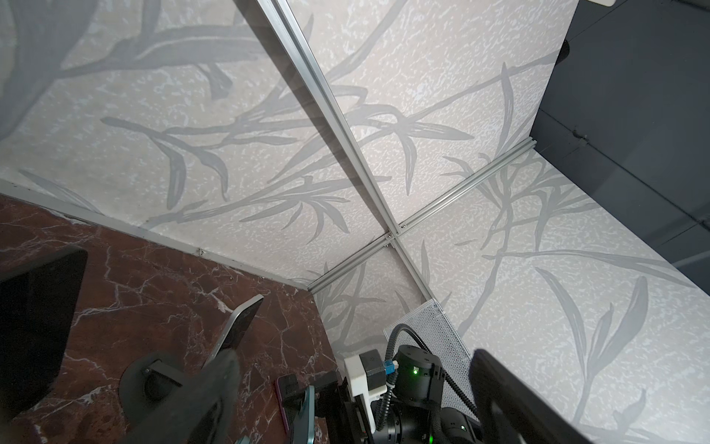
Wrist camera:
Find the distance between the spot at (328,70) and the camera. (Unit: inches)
Roughly 16.0 inches from the viewpoint.
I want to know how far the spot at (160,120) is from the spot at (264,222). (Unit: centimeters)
That's roughly 29.5 centimeters.
